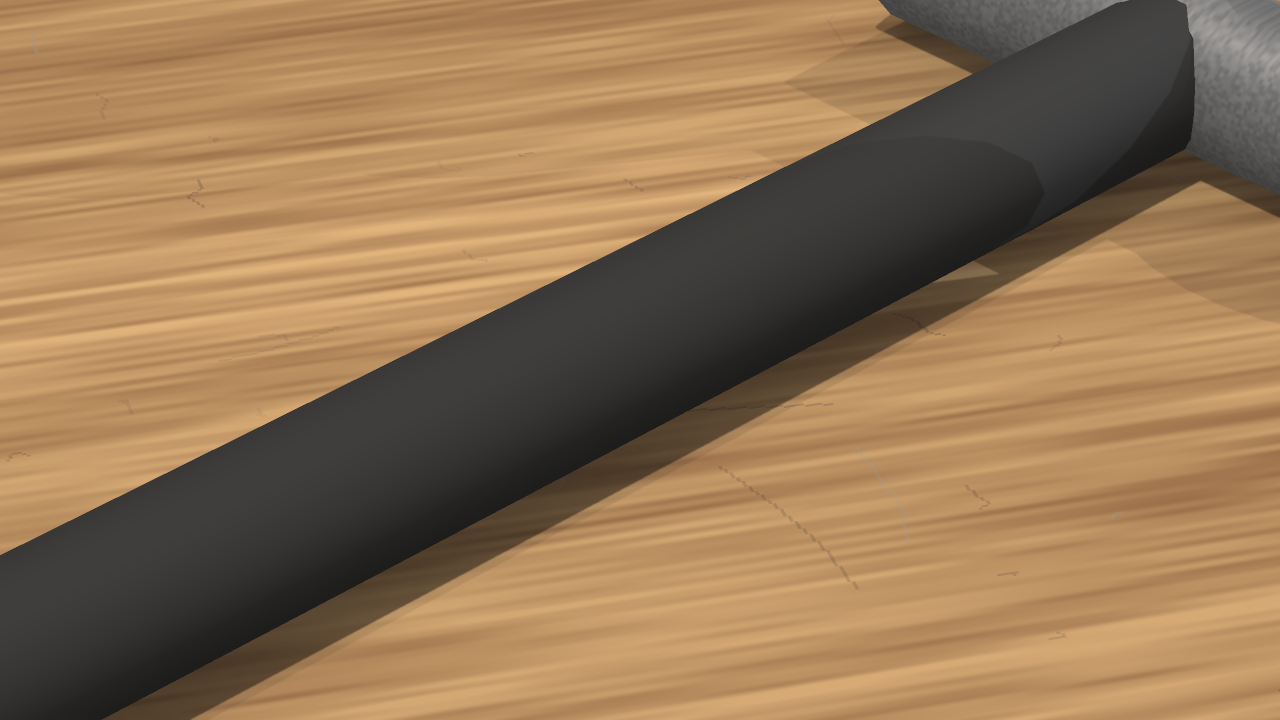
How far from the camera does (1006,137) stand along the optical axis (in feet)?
2.57

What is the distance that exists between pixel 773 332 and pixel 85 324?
104 millimetres

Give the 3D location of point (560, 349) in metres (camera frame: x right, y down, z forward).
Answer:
(-0.011, -0.001, 0.728)

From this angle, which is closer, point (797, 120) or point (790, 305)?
point (790, 305)

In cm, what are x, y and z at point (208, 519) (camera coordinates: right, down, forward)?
(-5.6, 2.1, 69.0)

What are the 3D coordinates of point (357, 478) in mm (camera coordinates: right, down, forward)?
(-38, 16, 704)

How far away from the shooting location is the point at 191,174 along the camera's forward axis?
815mm

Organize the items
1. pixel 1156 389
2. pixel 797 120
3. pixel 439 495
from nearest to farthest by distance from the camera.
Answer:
1. pixel 439 495
2. pixel 1156 389
3. pixel 797 120

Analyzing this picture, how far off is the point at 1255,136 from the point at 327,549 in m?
0.18

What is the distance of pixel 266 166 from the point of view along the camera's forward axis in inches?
32.19

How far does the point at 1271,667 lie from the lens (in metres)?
0.71

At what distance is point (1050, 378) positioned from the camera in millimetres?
768

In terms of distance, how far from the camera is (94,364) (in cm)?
76.8

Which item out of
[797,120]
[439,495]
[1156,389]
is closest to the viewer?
[439,495]

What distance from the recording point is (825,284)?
758mm

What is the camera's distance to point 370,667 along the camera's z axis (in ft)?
2.31

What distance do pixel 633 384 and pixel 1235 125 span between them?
12.0 centimetres

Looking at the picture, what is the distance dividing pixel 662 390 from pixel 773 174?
0.05 metres

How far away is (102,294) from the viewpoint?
0.79m

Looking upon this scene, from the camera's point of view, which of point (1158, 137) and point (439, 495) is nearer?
point (439, 495)

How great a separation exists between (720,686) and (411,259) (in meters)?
0.12

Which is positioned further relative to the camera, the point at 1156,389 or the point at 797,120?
the point at 797,120

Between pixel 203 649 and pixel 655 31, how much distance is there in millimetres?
198
